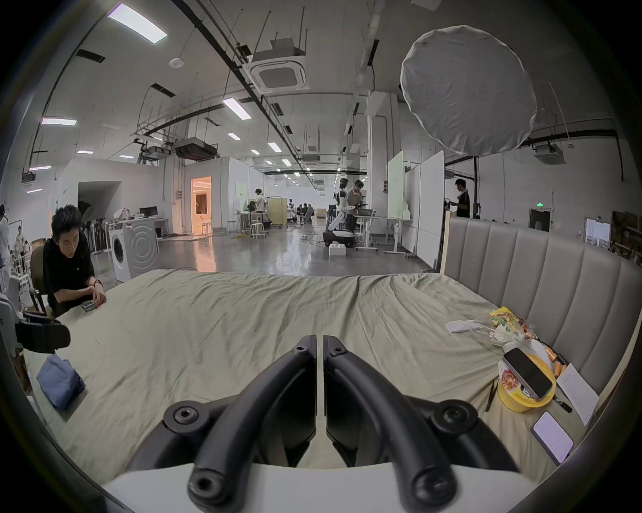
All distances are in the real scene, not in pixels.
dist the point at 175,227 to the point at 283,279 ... 7.30 m
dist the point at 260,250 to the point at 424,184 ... 3.55 m
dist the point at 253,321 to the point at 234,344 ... 0.13 m
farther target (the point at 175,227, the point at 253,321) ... the point at 175,227
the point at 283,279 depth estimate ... 0.95 m
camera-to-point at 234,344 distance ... 0.45 m
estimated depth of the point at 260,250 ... 4.10 m
